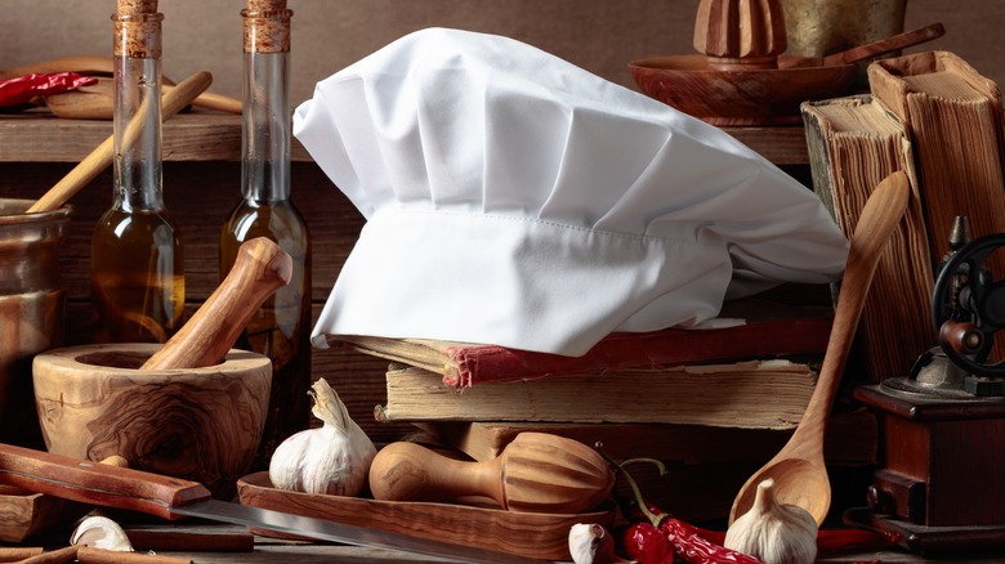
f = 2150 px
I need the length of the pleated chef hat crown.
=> 12.2 in.
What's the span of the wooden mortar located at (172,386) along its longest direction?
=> 6.3 in.
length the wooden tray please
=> 7.7 in.
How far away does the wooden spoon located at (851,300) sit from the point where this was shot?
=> 47.0 in.
